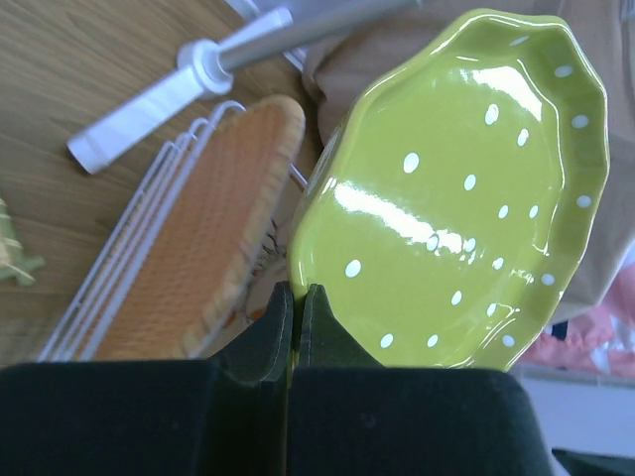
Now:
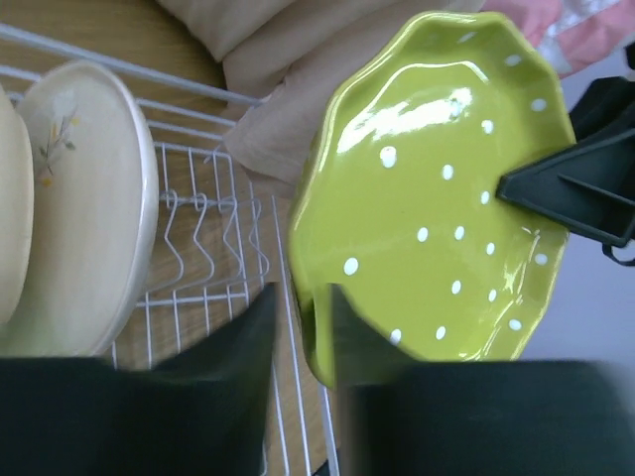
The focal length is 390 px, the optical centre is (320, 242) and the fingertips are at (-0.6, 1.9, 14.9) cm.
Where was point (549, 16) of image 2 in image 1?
[606, 334]
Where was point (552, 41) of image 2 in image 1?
[604, 351]
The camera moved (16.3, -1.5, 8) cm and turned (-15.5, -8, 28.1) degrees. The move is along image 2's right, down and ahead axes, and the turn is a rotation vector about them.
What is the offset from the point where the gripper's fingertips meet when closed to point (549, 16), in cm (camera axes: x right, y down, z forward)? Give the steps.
In image 1: (606, 334)
Lens distortion: small
Without the rotation = (606, 334) rotated by (15.5, 8, -28.1) degrees = (691, 54)
Disparity in x = 691 - 549 = 142 px
Pixels from centre = 691 - 320 = 371 px
Depth = (focal length * move right - pixels from centre * move ahead) / disparity = (390 * 16.3 - 371 * 8) / 142 = (6357 - 2968) / 142 = 3389 / 142 = 23.9 cm
Right of the camera ≈ 14.3 cm
Down from the camera ≈ -14.1 cm
From the fingertips = (right, down, depth) - fingertips = (14.3, -14.1, 23.9) - (-0.6, 1.9, 14.9) = (14.9, -16.0, 9.0) cm
If I closed now, would that point be between the fingertips? no
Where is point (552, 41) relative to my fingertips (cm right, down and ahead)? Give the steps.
In image 1: (604, 351)
Lens distortion: small
Without the rotation = (604, 351) rotated by (15.5, 8, -28.1) degrees = (694, 74)
Disparity in x = 694 - 552 = 142 px
Pixels from centre = 694 - 320 = 374 px
Depth = (focal length * move right - pixels from centre * move ahead) / disparity = (390 * 16.3 - 374 * 8) / 142 = (6357 - 2992) / 142 = 3365 / 142 = 23.7 cm
Right of the camera ≈ 14.3 cm
Down from the camera ≈ -12.5 cm
From the fingertips = (right, down, depth) - fingertips = (14.3, -12.5, 23.7) - (-0.6, 1.9, 14.9) = (14.9, -14.4, 8.8) cm
If I closed now, would that point be between the fingertips? no
